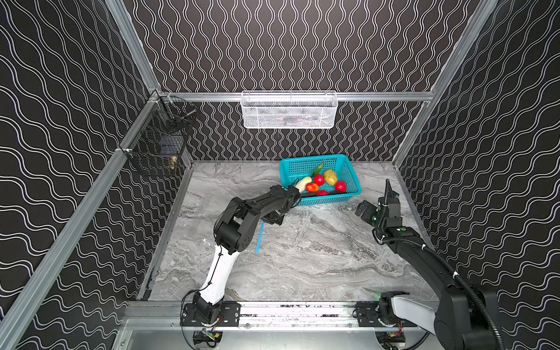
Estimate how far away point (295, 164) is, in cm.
111.6
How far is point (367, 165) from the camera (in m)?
1.220
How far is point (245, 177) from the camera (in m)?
1.164
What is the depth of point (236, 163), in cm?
122.5
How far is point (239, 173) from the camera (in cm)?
117.7
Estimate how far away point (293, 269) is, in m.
0.865
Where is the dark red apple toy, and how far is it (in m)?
(319, 180), 1.083 m
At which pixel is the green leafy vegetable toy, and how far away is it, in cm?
(316, 171), 111.6 cm
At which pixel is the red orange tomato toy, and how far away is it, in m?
(311, 187), 1.049 m
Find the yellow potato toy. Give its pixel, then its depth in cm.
(330, 177), 110.3 cm
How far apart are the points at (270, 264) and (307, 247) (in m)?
0.172
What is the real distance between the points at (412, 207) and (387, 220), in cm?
55.6
